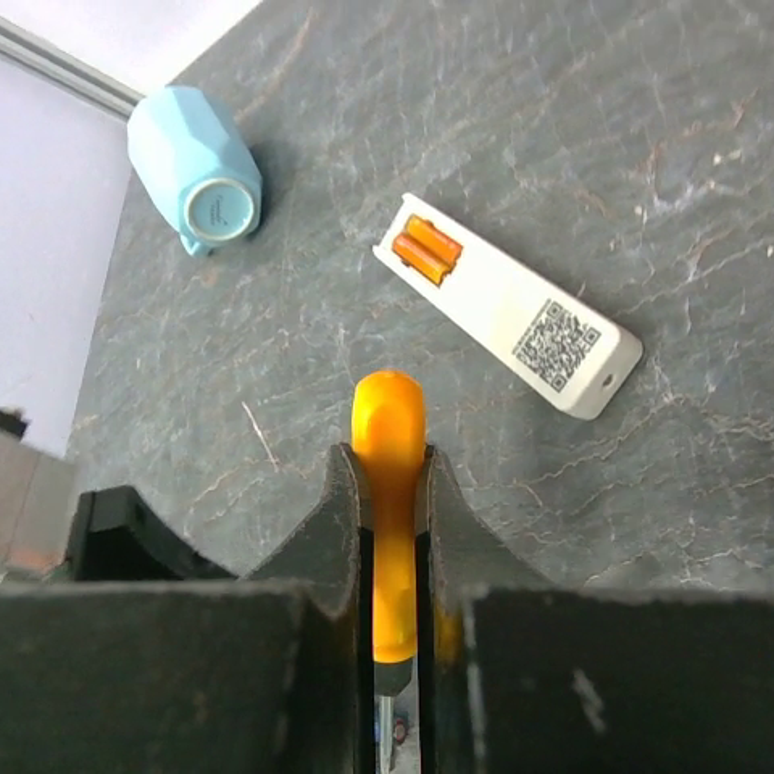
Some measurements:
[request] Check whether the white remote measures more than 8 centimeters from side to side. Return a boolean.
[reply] False
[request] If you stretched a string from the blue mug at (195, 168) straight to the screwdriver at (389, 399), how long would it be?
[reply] 34.0 centimeters
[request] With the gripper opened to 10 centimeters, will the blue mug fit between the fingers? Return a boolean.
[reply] True
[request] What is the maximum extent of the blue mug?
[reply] 11.9 centimeters
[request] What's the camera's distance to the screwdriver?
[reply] 12.7 centimeters
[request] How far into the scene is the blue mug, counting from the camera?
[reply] 40.5 centimeters
